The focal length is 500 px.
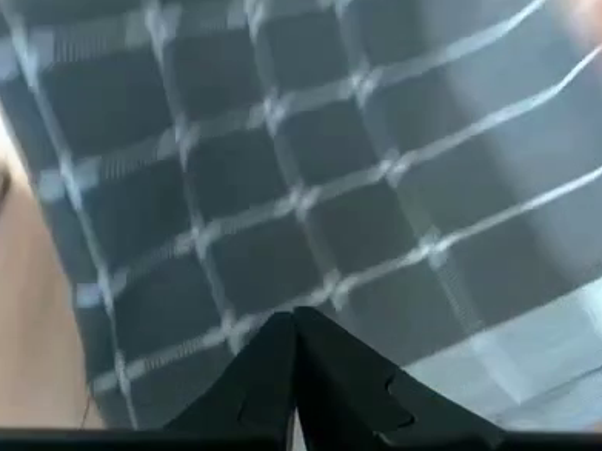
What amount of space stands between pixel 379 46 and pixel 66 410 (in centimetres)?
17.7

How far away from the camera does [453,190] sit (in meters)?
0.176

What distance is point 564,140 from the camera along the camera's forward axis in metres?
0.181

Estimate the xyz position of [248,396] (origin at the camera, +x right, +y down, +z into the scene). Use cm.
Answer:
(-0.7, 2.2, 6.4)

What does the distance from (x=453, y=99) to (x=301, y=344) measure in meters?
0.131

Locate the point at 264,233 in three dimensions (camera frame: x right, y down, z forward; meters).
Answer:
(-0.013, 0.003, 0.167)

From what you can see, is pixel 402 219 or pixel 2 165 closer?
pixel 402 219

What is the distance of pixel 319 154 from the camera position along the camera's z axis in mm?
175

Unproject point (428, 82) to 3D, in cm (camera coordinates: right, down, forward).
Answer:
(4.6, -5.2, 18.7)

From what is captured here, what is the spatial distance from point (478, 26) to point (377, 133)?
58 millimetres

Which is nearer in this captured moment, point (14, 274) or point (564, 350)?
point (564, 350)

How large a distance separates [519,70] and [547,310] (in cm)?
8.8

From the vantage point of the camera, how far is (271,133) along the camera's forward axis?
17.3 cm

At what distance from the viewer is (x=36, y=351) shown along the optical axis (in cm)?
18.4

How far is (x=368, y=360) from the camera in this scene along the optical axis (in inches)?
3.09

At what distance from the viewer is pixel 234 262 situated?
0.163 metres

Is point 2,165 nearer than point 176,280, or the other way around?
point 176,280

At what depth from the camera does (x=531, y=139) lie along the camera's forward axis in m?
0.182

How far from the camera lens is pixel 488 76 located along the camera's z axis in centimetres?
19.0

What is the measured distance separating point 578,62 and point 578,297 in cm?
8.7

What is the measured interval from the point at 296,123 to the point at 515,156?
0.250 ft
